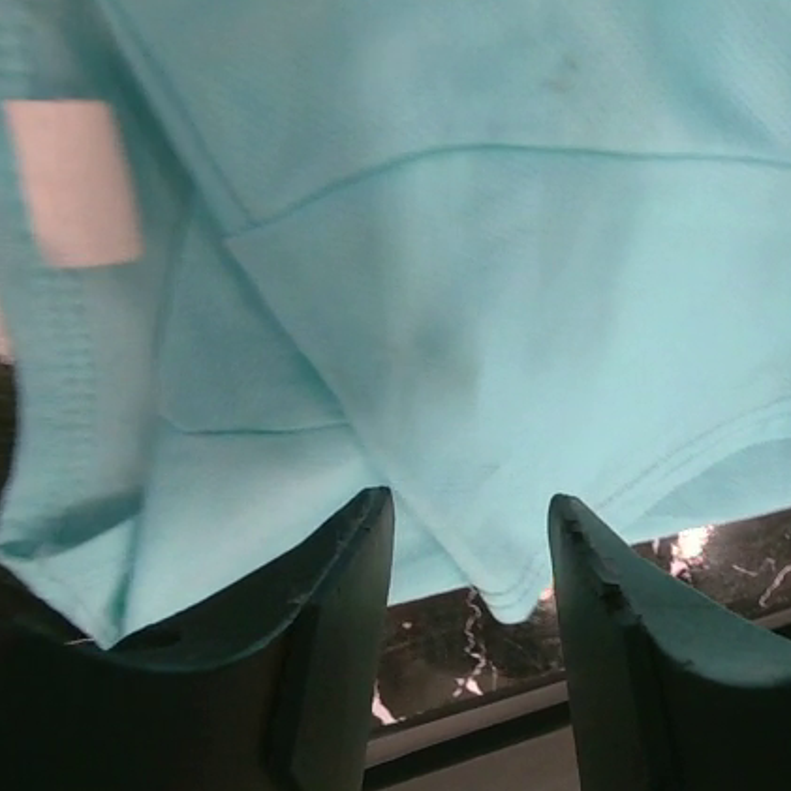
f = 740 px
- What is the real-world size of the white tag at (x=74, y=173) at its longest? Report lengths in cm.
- I'd guess 2.5 cm.
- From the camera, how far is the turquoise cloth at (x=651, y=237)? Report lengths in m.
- Approximately 0.168 m.
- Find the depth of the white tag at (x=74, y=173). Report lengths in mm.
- It's about 112 mm away.
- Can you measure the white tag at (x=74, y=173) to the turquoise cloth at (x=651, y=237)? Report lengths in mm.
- I get 116 mm.
